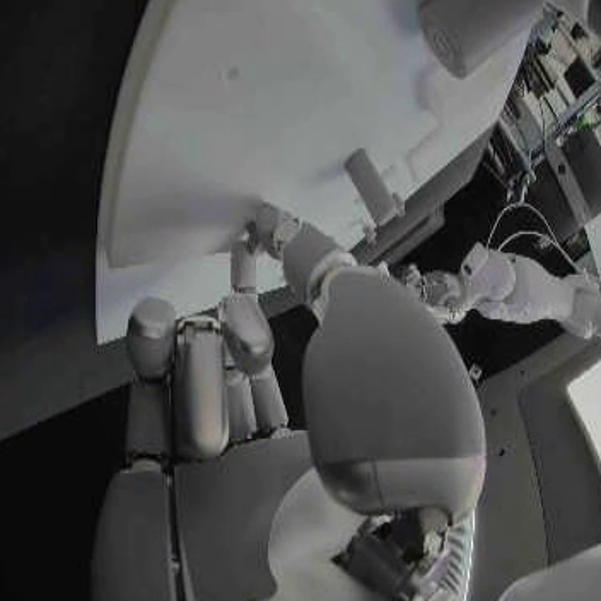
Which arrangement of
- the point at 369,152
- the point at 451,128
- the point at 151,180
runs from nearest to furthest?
the point at 151,180 → the point at 369,152 → the point at 451,128

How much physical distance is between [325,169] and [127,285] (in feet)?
0.464

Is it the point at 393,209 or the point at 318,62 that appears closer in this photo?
the point at 318,62

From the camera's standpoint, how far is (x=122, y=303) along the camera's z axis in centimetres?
12.7

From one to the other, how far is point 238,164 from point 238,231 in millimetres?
51

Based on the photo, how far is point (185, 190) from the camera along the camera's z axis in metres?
0.082

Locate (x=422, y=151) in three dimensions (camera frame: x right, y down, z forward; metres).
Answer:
(0.126, -0.122, 0.197)

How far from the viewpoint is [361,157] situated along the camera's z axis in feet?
0.438

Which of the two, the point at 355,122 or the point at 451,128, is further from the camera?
the point at 451,128

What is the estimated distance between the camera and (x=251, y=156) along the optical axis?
0.304ft

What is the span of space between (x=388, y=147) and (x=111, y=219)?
188 millimetres

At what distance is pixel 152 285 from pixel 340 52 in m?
0.151

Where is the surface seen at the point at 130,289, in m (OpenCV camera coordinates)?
(-0.110, -0.006, 0.123)

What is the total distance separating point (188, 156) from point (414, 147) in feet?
0.683

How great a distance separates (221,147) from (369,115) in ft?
0.298

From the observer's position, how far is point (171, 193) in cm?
7.9

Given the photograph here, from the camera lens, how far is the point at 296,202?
15.6cm

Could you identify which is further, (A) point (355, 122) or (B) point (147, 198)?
(A) point (355, 122)

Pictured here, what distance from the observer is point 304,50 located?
6.2 cm

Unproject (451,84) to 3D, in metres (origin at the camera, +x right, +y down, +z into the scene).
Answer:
(0.114, -0.129, 0.121)

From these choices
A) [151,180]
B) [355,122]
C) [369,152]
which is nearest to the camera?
[151,180]

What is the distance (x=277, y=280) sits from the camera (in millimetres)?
292

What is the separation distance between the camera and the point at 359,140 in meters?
0.134
